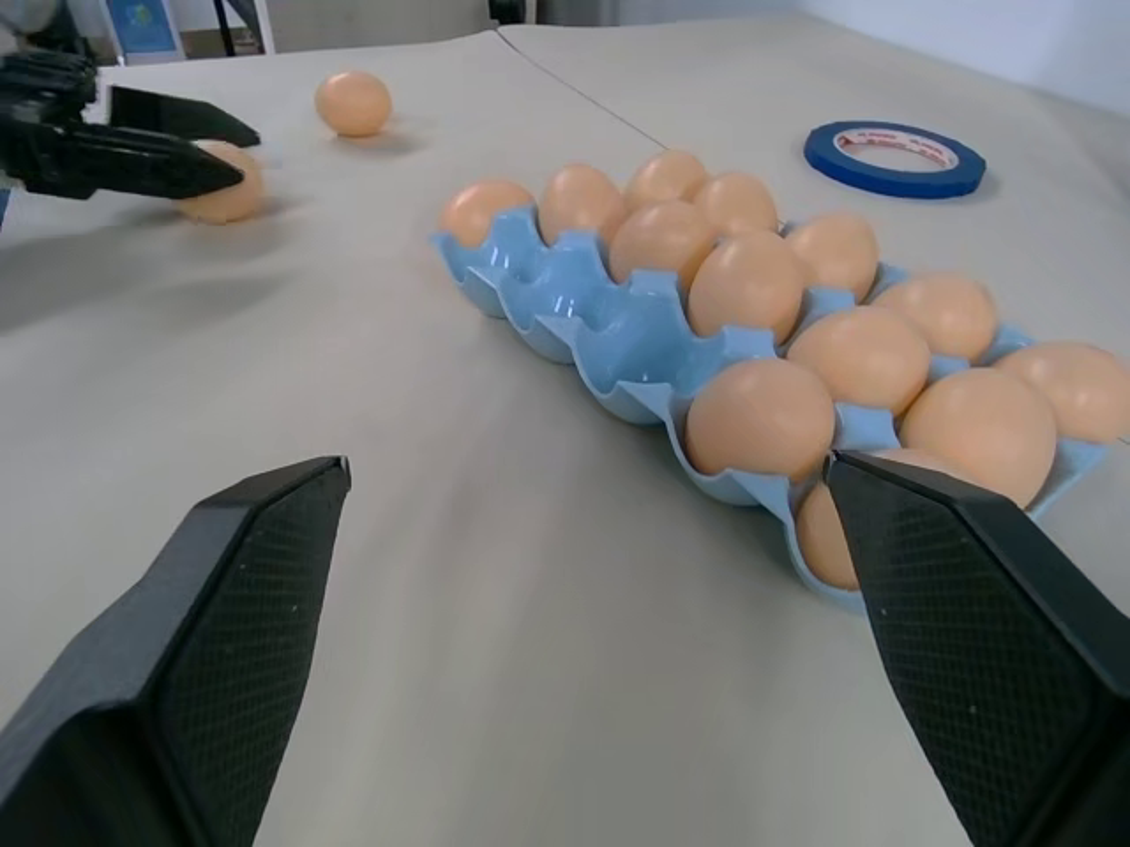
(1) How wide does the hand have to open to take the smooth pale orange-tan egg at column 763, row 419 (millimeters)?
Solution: 41 millimeters
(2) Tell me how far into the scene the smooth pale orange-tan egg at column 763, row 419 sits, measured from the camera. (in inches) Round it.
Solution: 8 inches
